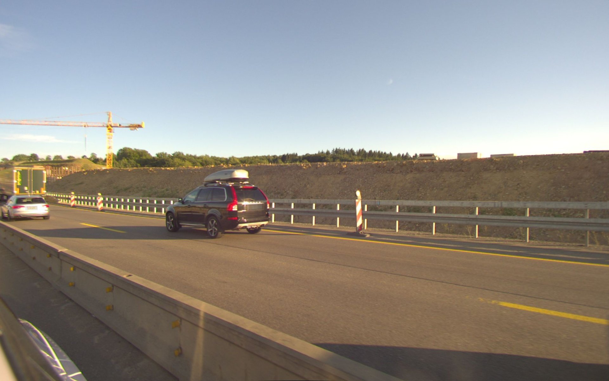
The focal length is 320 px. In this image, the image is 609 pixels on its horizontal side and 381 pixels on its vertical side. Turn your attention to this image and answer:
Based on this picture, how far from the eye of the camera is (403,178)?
20.2 meters

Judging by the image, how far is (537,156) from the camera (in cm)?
1697

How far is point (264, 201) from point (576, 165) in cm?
1537

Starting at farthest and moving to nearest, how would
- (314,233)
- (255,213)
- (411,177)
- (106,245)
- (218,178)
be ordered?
(218,178), (411,177), (314,233), (106,245), (255,213)

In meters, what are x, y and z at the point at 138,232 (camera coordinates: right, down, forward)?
(-6.41, 1.68, 12.60)

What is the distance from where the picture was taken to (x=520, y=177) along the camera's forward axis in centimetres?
1578

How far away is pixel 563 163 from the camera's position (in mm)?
15424

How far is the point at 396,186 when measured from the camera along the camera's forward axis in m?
19.7

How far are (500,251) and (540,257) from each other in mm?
898

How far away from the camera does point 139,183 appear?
45942mm

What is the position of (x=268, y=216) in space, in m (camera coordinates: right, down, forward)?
(-0.90, 0.75, 9.08)

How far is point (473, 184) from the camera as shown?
16.9 m

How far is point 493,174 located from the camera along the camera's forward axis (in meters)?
16.8

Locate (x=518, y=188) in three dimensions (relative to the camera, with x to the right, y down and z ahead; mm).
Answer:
(10538, -47, 15261)

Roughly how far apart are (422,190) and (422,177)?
161 cm

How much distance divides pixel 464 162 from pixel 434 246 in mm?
12040

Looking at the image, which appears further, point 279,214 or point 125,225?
point 125,225

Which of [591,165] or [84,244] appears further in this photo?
[591,165]

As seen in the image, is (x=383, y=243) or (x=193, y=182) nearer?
(x=383, y=243)

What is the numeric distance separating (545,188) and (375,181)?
913 centimetres

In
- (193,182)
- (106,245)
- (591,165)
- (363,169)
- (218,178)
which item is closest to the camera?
(106,245)

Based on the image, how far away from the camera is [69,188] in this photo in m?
59.8

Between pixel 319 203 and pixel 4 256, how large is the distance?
10.3m
